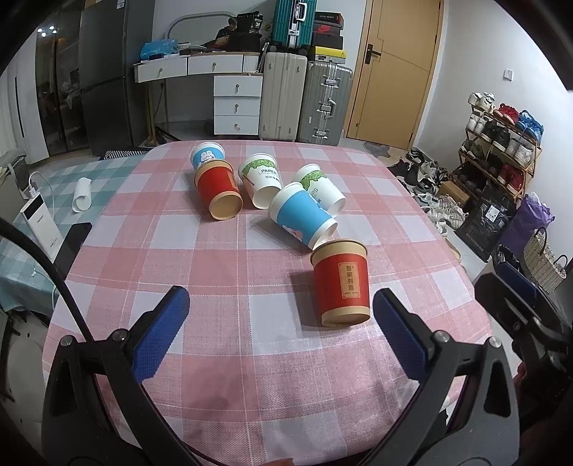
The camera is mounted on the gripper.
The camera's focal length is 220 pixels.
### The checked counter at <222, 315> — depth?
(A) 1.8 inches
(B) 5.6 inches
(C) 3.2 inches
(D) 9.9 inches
(D)

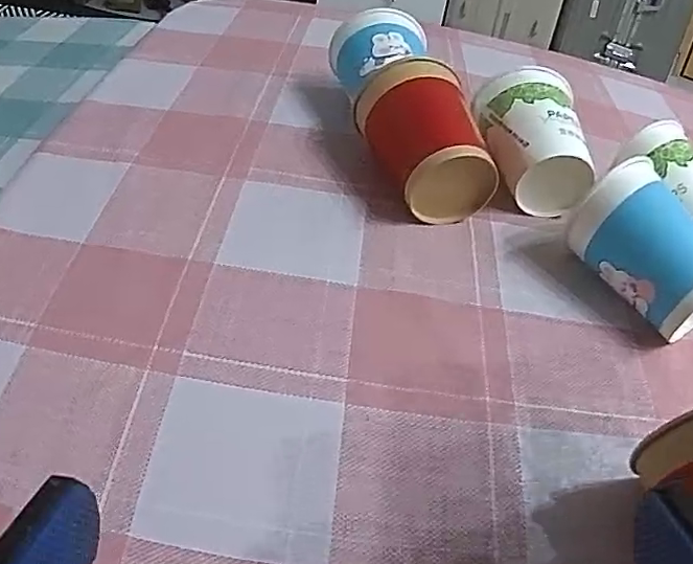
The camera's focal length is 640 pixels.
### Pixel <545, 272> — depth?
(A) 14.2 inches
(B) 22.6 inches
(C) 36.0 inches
(A)

